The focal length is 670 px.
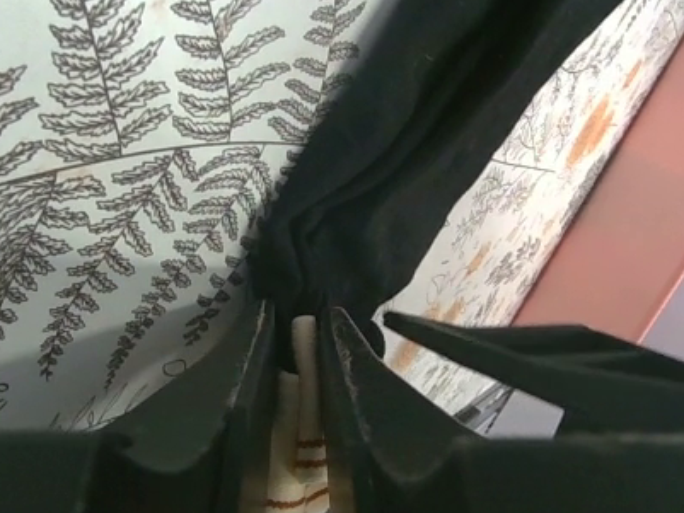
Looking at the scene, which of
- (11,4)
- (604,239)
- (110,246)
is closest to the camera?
(11,4)

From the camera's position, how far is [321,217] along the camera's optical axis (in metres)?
0.150

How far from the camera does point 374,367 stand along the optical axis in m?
0.105

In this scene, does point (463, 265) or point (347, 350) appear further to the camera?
point (463, 265)

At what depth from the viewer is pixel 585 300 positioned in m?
0.515

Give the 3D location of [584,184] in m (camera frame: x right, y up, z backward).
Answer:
(0.171, 0.051, -0.483)

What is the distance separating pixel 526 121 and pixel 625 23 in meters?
0.098

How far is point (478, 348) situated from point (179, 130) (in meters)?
0.100

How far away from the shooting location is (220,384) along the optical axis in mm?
95

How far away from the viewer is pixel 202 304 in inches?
5.63

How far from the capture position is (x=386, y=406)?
8.9 cm

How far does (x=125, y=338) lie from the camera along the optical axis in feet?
0.416

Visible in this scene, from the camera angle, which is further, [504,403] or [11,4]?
[504,403]

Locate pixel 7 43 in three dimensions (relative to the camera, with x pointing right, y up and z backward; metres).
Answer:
(-0.040, 0.025, -0.076)

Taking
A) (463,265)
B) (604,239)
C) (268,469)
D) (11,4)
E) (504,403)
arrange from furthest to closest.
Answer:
(504,403) → (604,239) → (463,265) → (268,469) → (11,4)

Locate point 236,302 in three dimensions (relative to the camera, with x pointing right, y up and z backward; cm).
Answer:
(-2.5, -1.1, -15.5)

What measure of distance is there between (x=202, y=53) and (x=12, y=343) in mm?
55

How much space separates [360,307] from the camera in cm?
17.2

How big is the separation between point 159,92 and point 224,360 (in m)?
0.043

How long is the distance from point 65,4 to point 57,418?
77 mm

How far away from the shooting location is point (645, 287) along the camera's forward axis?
0.491 meters

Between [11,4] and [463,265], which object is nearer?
[11,4]
